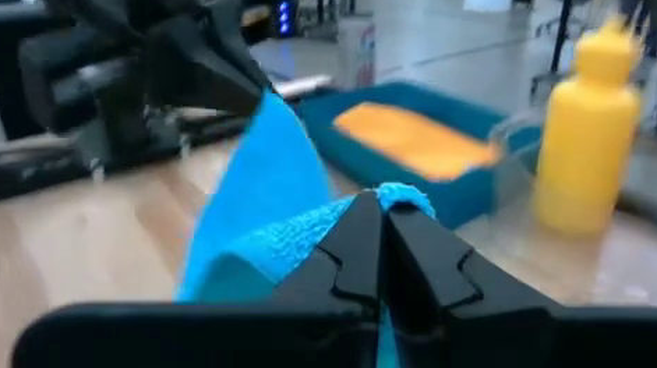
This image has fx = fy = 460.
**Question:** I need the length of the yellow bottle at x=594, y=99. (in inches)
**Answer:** 7.6 in

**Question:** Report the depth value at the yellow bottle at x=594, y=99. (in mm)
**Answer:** 382 mm

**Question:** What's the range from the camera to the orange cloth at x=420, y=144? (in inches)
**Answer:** 21.7 in

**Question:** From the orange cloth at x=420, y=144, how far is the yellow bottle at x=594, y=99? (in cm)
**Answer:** 21.0 cm

